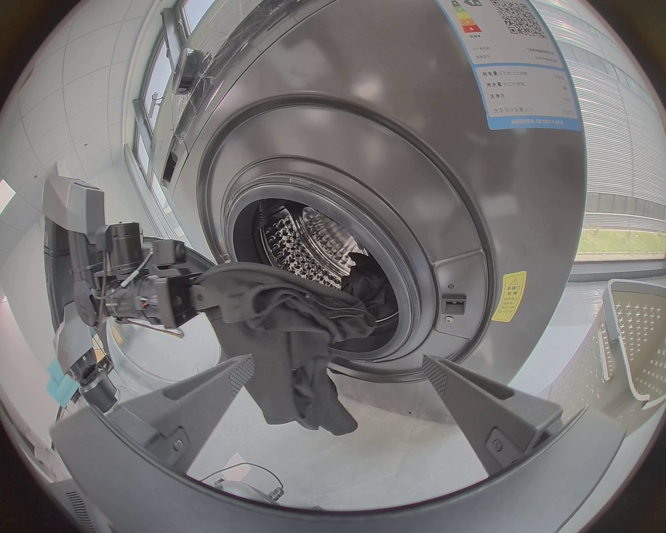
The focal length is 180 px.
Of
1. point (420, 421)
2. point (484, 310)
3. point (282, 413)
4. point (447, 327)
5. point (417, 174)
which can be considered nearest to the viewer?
point (417, 174)

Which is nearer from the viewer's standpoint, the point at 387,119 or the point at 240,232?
the point at 387,119

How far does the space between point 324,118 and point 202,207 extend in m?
0.267

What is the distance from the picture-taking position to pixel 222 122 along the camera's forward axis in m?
0.135

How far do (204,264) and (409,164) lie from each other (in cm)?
37.4

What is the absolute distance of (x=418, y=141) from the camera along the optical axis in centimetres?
8.7

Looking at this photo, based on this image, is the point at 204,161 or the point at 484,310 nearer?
the point at 484,310

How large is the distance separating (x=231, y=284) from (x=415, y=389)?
0.336m

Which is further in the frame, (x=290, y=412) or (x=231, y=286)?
(x=290, y=412)

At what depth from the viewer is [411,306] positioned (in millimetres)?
171

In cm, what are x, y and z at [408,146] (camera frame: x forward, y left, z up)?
(9.3, -4.5, 7.3)

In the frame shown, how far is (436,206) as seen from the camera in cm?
10.9

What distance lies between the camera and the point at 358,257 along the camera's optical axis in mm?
437

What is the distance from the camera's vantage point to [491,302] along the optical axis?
0.118 meters

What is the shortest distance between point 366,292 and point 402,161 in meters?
0.298

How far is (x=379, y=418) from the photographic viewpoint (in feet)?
1.358

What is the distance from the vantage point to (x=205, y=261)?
1.033ft

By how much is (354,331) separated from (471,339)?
0.143 m

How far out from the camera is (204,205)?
9.93 inches

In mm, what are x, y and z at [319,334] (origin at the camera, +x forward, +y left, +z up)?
(214, 18, -85)

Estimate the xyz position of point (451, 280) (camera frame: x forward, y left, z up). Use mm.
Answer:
(135, -98, -13)

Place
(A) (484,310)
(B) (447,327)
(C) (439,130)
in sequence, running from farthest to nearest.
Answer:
(B) (447,327) > (A) (484,310) > (C) (439,130)

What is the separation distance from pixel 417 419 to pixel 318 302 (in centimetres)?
47.2
